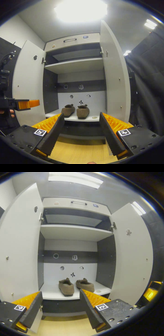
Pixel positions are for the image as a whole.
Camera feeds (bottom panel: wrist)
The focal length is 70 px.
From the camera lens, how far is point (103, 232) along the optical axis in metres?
0.484

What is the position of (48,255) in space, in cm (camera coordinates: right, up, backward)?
(-27.3, -1.1, -55.0)

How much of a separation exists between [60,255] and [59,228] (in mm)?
271

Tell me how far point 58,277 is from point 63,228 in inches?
17.60

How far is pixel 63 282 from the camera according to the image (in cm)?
47.4

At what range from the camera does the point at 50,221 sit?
1.716 feet

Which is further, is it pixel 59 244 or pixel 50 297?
pixel 59 244

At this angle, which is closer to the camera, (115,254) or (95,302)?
(95,302)

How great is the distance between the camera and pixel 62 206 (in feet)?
1.281

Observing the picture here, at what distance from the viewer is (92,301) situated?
0.317ft

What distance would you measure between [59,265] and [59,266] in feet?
0.047

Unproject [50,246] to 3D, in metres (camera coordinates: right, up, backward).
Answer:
(-0.256, 0.075, -0.564)

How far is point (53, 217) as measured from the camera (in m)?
0.484

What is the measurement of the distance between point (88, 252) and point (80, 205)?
18.09 inches

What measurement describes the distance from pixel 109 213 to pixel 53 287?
2.748 feet

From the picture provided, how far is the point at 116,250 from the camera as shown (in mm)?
478

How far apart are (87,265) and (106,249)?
238mm

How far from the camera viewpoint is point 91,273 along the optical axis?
664mm

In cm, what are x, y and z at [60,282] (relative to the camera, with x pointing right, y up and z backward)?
(-14.8, -23.8, -48.5)

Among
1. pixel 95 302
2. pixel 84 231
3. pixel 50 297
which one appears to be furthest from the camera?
pixel 84 231

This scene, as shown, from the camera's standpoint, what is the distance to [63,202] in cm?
39.1

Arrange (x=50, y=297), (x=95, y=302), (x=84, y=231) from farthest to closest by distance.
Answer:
(x=84, y=231), (x=50, y=297), (x=95, y=302)

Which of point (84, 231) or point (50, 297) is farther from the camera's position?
point (84, 231)
